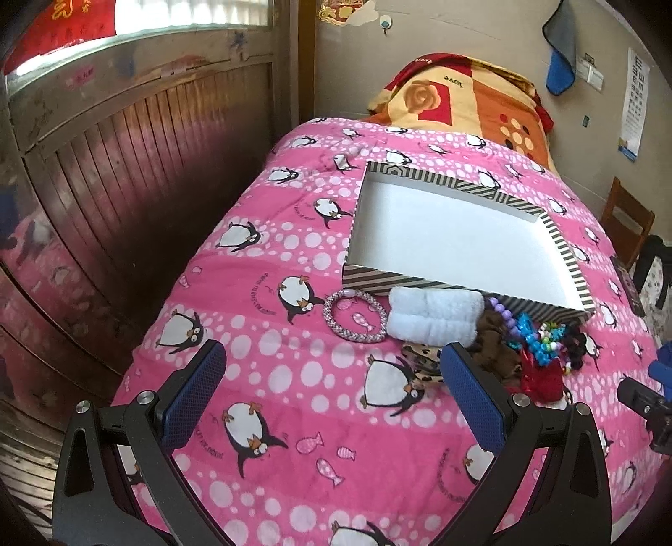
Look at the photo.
From the look of it, the spot at column 198, row 344 is 20.1 centimeters from the camera.
Relative to the camera, the spot at column 189, row 374 sits at a depth of 7.9 centimeters.
Of the spot at column 334, row 163 and the spot at column 528, row 312, nearest the camera position is the spot at column 528, row 312.
